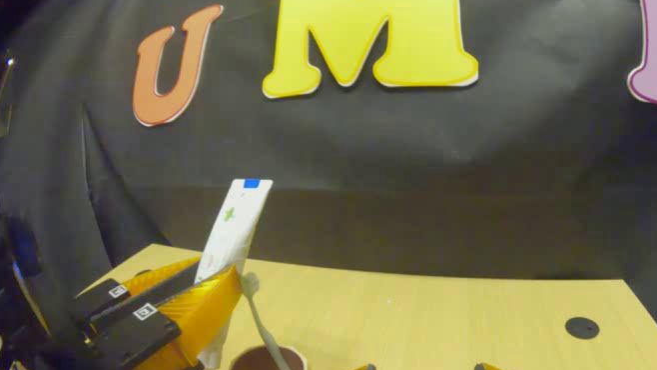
From the camera's point of view, is the wooden desk @ (x=427, y=333) more than 18 in away?
=> No.
Could you estimate how far the surface at (x=371, y=328) is from the camera, in inches? Leave out the unit.
=> 15.7
Length of the straight line joining the wooden desk @ (x=427, y=333) and the surface at (x=371, y=273), in inches? Leave out the unit.
=> 7.3
please estimate depth for the surface at (x=368, y=311)
I need it in inches. Leave out the unit.
=> 17.2
Is the distance from the camera to the surface at (x=403, y=93) greater than the distance to the surface at (x=371, y=273)?
=> No.
Depth-wise, the surface at (x=600, y=90) or the surface at (x=352, y=293): which comes first?
=> surface at (x=600, y=90)
Please report the distance between the lens and the surface at (x=534, y=174). I need it in inches. Leave out the unit.
=> 14.6
need distance the surface at (x=371, y=328) to the surface at (x=600, y=90)
I need it in inches. Leave out the unit.
=> 19.3
